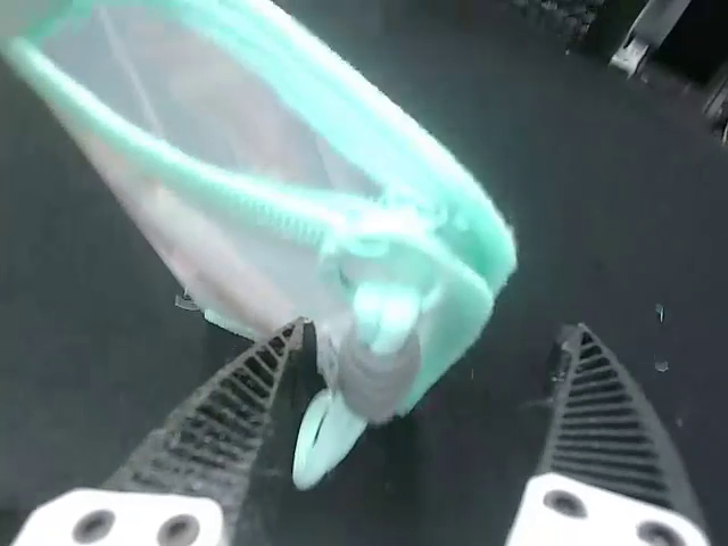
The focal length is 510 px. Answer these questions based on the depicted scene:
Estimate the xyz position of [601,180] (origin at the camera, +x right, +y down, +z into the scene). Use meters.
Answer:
(0.155, -0.064, 0.351)

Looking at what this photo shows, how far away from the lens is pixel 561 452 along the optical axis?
0.09 m

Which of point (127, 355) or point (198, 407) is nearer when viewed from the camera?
point (198, 407)

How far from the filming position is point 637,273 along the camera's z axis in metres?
0.32

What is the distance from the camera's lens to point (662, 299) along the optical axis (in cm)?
31.2

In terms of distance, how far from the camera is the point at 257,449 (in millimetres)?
89

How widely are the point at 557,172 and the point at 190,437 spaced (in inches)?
12.60

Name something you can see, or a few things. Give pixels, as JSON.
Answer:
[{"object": "pouch", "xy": [263, 193]}]

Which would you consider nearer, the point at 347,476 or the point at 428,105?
the point at 347,476

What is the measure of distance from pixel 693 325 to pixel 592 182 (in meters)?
0.11

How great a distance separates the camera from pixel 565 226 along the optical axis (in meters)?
0.33

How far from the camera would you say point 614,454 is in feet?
0.29

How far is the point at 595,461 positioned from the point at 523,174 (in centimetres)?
28.6

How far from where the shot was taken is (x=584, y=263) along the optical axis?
319 mm

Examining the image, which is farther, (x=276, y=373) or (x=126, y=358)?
(x=126, y=358)

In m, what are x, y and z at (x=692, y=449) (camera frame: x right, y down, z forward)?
(0.167, 0.093, 0.270)

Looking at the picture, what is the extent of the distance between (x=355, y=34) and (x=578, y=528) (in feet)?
1.27

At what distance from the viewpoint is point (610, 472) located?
84 mm
